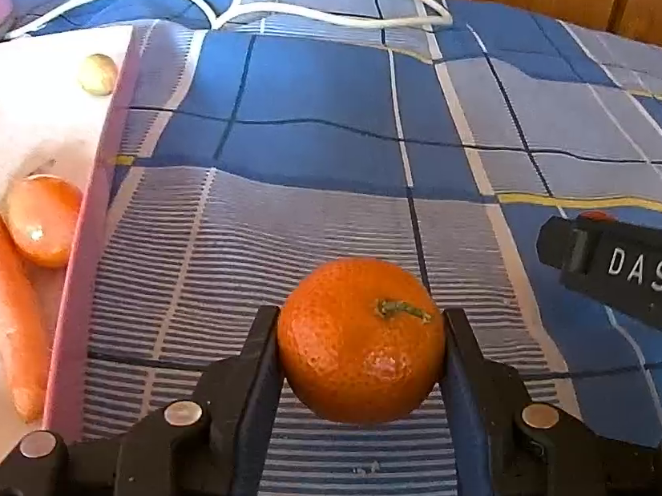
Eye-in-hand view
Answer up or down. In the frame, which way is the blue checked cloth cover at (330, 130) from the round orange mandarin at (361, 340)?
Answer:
up
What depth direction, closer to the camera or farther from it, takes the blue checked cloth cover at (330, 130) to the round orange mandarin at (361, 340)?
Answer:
closer
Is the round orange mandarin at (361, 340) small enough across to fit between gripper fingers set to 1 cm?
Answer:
no
